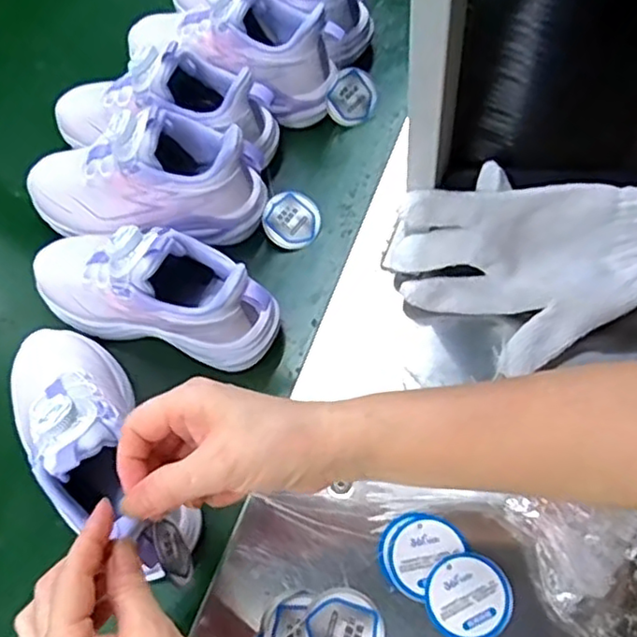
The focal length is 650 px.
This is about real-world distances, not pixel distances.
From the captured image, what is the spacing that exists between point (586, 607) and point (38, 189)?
1.716 feet

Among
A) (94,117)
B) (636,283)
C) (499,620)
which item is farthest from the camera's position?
(94,117)

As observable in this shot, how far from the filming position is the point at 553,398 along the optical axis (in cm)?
33.1

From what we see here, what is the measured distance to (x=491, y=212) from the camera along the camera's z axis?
444 millimetres

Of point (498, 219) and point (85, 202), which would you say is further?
point (85, 202)

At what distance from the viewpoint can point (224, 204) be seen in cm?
53.1

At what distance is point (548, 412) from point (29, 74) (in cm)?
63.6

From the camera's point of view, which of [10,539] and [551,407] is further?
[10,539]

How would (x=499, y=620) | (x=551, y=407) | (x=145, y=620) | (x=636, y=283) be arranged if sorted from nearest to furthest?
(x=145, y=620)
(x=551, y=407)
(x=499, y=620)
(x=636, y=283)

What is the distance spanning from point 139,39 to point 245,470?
49.9cm

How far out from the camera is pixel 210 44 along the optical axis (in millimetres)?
583

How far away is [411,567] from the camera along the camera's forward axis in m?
0.397

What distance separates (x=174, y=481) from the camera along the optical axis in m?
0.319

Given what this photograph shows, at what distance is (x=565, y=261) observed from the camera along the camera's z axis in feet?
1.490

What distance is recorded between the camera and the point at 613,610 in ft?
1.216

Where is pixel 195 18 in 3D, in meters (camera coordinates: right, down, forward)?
(-0.114, -0.277, 0.604)

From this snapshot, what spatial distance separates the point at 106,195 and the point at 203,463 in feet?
0.998

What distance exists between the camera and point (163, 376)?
51.1cm

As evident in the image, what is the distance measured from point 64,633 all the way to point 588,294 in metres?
0.376

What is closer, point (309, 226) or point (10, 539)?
point (10, 539)

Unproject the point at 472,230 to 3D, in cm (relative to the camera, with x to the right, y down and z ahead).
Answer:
(10.5, -6.0, 44.9)

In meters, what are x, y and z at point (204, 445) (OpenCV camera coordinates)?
(-0.057, 0.064, 0.320)
